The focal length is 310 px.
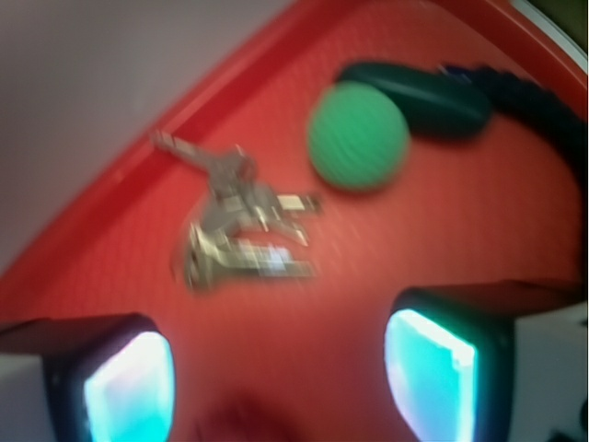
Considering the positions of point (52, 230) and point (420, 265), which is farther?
point (52, 230)

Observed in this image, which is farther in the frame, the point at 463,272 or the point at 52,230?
the point at 52,230

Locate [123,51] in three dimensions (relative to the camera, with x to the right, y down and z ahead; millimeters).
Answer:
(-66, -74, 122)

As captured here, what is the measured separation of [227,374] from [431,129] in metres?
0.144

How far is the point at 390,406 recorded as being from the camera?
0.123 m

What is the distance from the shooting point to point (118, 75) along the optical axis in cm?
12.8

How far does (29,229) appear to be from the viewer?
15.0 cm

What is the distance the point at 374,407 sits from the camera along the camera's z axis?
4.88 inches

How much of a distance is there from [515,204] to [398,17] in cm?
11.7

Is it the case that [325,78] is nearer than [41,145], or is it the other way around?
[41,145]

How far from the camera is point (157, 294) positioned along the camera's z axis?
0.148 meters

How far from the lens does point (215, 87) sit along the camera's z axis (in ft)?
0.502

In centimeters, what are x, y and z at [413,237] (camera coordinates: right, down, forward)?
(6.0, 0.5, 13.6)

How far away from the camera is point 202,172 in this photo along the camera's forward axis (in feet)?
0.518

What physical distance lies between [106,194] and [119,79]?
0.057 metres

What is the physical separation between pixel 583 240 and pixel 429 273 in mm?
74

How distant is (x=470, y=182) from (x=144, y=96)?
16.0 cm

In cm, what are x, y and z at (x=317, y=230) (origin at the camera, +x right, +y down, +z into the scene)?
(1.7, 0.2, 14.3)

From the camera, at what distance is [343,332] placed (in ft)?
0.433

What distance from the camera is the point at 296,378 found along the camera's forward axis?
131 millimetres

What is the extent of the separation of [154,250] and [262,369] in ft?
0.259
